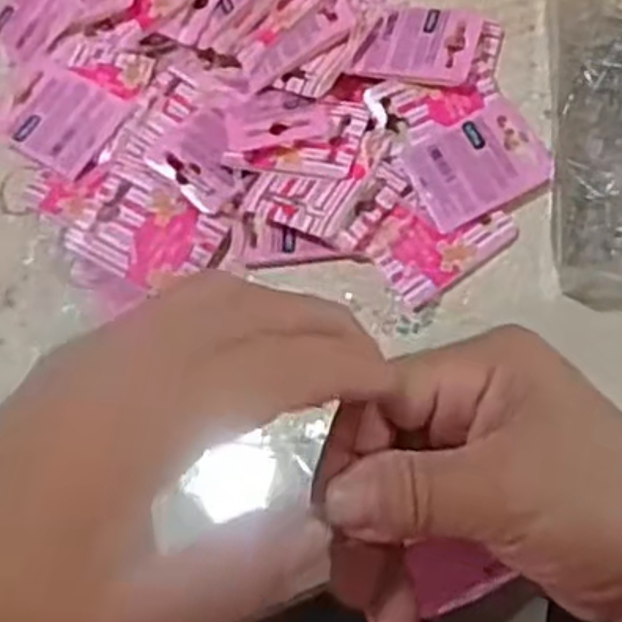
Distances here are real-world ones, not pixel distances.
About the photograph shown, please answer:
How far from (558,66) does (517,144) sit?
1.94 inches

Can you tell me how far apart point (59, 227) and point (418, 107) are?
0.589ft

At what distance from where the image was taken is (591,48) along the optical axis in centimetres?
43.1

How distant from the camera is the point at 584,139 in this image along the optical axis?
41.8cm

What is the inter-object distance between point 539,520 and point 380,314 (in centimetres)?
18.9

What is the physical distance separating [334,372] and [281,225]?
0.623 ft

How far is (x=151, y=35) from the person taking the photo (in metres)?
0.48

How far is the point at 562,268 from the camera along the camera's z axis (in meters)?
0.40

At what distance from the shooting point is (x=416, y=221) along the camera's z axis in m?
0.42

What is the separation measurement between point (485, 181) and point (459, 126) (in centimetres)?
3.2

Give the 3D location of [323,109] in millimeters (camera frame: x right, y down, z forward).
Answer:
(6, -96, 441)

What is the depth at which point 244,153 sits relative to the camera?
436 mm

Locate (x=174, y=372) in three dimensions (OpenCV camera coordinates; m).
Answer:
(-0.031, 0.014, 0.237)

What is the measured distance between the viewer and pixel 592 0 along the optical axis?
439mm

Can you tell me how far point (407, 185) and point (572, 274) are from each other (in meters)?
0.09

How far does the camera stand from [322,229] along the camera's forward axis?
1.383ft

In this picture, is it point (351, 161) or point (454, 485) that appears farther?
point (351, 161)

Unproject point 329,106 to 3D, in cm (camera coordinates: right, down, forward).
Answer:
(0.9, -9.8, 44.2)

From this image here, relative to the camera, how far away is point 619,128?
0.42 metres
